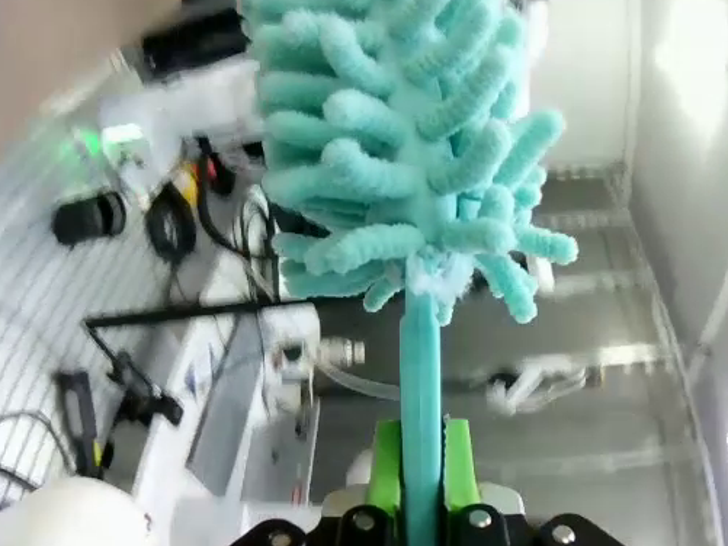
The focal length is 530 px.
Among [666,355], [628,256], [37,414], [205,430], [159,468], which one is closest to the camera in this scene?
[37,414]

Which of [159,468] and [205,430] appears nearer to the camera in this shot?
[159,468]

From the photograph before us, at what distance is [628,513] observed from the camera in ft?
6.861

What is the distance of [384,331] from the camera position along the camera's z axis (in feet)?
10.643

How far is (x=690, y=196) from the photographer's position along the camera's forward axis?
2596mm

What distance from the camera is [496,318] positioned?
10.022 feet

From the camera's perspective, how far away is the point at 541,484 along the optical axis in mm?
2321

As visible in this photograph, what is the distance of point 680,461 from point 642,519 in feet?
1.186

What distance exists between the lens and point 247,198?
124.8 centimetres

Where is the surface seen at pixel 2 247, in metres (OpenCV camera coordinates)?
(-0.523, -0.046, 0.640)

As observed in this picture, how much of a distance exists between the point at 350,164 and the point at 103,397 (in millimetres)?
862

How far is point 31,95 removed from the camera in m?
0.543

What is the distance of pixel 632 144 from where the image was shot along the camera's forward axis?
3.498 metres

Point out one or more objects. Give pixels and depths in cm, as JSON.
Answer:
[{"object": "fluffy teal duster", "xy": [390, 116], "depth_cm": 12.8}]

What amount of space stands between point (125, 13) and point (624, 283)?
118.96 inches

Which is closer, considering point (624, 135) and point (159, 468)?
point (159, 468)

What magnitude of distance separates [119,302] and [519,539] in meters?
0.939

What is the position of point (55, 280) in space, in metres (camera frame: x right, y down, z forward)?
(-0.494, 0.006, 0.749)
